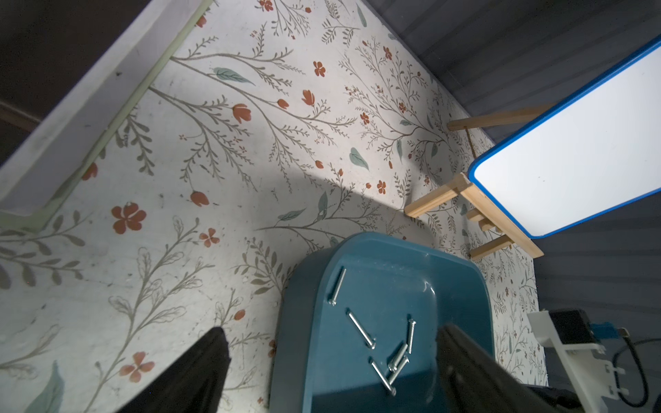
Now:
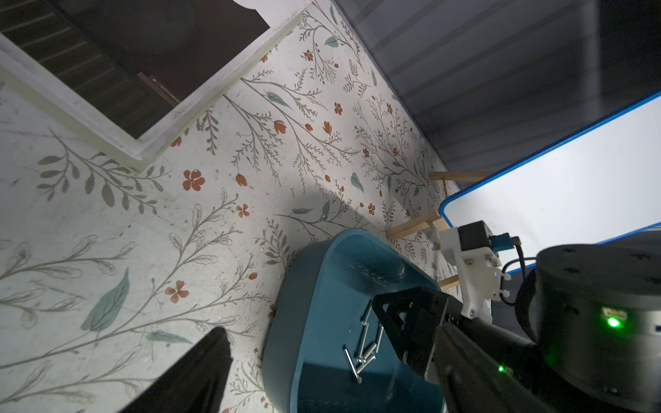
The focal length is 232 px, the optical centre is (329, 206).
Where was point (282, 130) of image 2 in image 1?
[246, 117]
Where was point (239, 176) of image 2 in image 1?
[194, 193]
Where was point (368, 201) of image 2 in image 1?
[376, 179]
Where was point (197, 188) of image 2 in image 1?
[137, 226]
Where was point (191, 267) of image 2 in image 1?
[151, 331]
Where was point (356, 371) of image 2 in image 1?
[388, 382]
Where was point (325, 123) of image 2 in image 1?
[305, 92]
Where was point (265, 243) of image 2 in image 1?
[249, 270]
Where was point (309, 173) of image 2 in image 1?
[293, 164]
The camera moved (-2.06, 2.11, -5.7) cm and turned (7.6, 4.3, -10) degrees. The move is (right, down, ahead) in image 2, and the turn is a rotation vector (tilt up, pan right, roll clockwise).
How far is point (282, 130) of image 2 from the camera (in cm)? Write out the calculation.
In image 1: (246, 117)
Lens distortion: small
With the camera's turn undone = (246, 117) rotated by (-7.6, -4.3, 10) degrees = (244, 135)
Parallax in x = 244 − 282 = -38 px
Pixels from centre = 244 − 329 = -85 px
Depth = (focal length × move right − pixels from centre × move ahead) / parallax = (232 × (-2.06) − (-85) × (-5.7)) / (-38) = (-477.92 − 484.5) / (-38) = -962.42 / (-38) = 25.3 cm
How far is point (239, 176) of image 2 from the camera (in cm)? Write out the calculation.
In image 1: (194, 193)
Lens distortion: small
With the camera's turn undone = (194, 193) rotated by (-7.6, -4.3, 10) degrees = (172, 198)
Parallax in x = 172 − 239 = -67 px
Pixels from centre = 172 − 329 = -157 px
Depth = (focal length × move right − pixels from centre × move ahead) / parallax = (232 × (-2.06) − (-157) × (-5.7)) / (-67) = (-477.92 − 894.9) / (-67) = -1372.82 / (-67) = 20.5 cm
